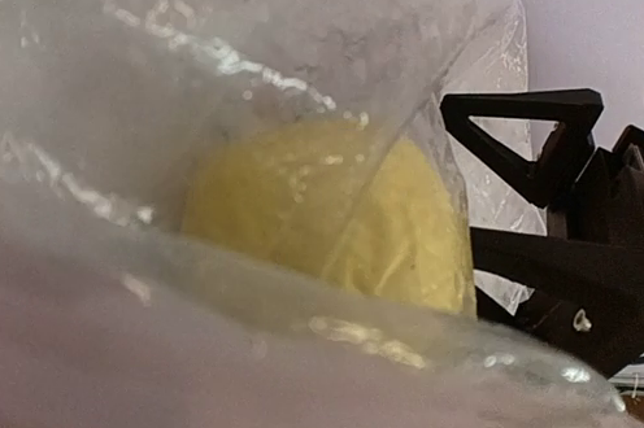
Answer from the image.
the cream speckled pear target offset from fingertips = 0.6 inches left; 1.6 inches up; 1.1 inches forward
